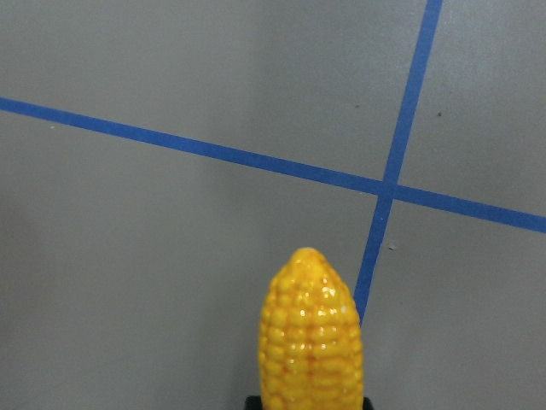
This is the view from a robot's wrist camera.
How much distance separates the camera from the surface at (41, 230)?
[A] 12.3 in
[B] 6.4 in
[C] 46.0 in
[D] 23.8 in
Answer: A
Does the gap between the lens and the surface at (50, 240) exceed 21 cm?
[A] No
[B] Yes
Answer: B
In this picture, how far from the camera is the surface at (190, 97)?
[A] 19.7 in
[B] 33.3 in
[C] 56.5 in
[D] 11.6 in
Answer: D
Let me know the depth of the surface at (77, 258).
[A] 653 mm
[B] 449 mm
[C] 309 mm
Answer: C
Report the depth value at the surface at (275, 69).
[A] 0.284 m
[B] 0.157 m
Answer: A
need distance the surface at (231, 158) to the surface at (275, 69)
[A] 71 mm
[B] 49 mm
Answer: A
